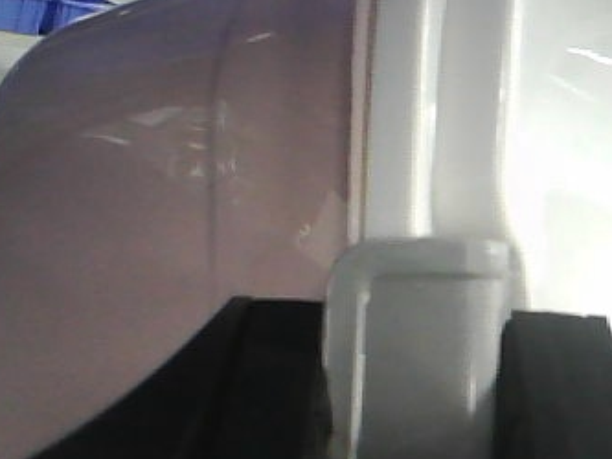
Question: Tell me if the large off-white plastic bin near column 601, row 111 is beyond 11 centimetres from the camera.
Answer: Yes.

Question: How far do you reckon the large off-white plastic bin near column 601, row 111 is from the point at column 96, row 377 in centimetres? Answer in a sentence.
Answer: The Euclidean distance from the large off-white plastic bin near column 601, row 111 to the point at column 96, row 377 measures 12.0 centimetres.

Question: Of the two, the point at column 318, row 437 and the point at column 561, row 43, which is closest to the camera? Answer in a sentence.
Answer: Comparing the point at column 318, row 437 and the point at column 561, row 43, the smaller distance from the camera belongs to the point at column 318, row 437.

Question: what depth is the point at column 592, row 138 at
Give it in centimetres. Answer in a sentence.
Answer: Seen from the camera, the point at column 592, row 138 lies at a depth of 14.5 centimetres.

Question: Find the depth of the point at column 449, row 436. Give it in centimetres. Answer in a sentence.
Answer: Relative to the camera, the point at column 449, row 436 sits at a depth of 9.6 centimetres.

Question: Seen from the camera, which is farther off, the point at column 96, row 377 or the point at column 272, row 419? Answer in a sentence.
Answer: Checking the point at column 96, row 377 against the point at column 272, row 419, the farther from the camera turns out to be the point at column 96, row 377.

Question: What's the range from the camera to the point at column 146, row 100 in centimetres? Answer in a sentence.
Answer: The point at column 146, row 100 lies at roughly 18.3 centimetres from the camera.

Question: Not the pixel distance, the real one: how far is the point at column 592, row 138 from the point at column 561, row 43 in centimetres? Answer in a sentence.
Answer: A straight line from the point at column 592, row 138 to the point at column 561, row 43 would be 1.8 centimetres long.

